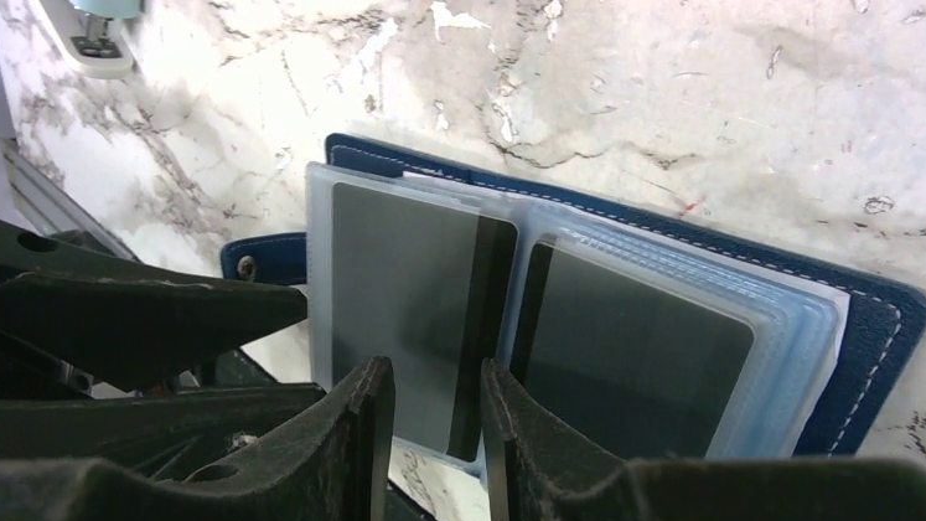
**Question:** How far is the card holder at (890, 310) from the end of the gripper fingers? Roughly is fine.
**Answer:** 0.10 metres.

